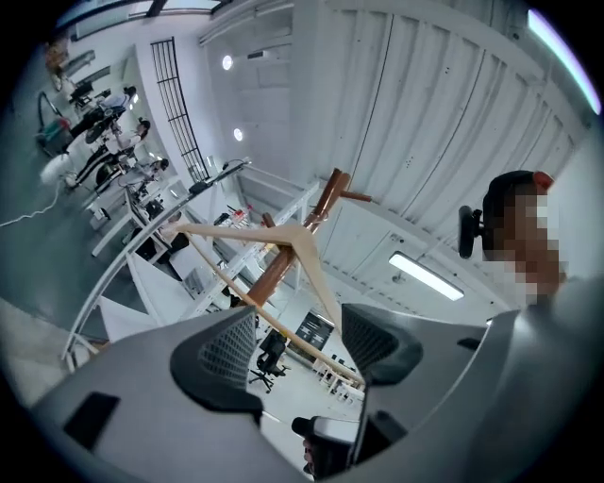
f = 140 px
Estimate the camera's range to the spot at pixel (393, 241). Measure in m.
around 1.85 m
Distance of the spot at pixel (392, 163) from the lens? Measure in m.
around 1.21 m
From the camera, how far is the spot at pixel (369, 289)? Measure in m.
around 3.06 m
How distant is the spot at pixel (318, 164) from the spot at pixel (369, 289)? Measure in m.
around 2.87 m
Of the spot at pixel (299, 134) and the spot at pixel (327, 123), is the latter farther from the camera?
nope
